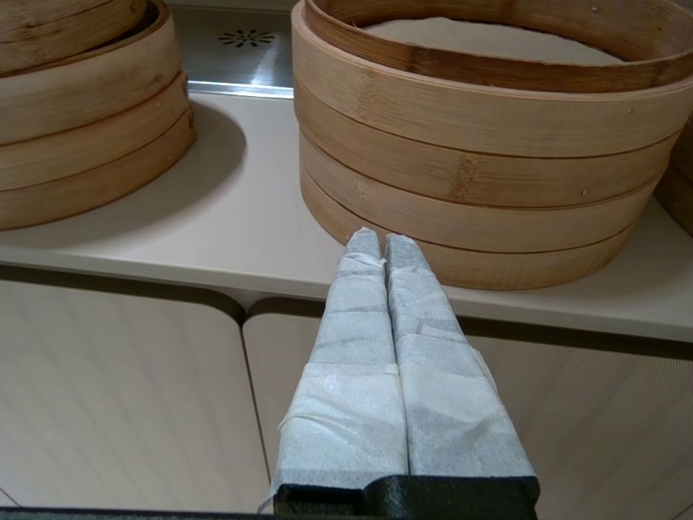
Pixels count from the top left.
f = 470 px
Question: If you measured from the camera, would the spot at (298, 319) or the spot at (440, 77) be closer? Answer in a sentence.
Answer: The spot at (440, 77) is closer to the camera.

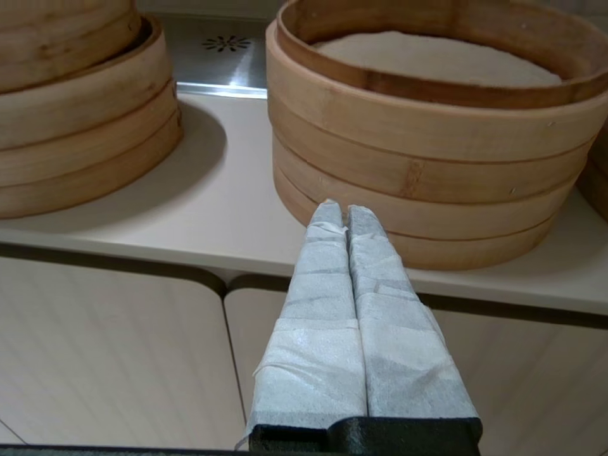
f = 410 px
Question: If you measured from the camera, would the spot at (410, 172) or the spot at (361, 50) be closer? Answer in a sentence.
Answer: The spot at (410, 172) is closer to the camera.

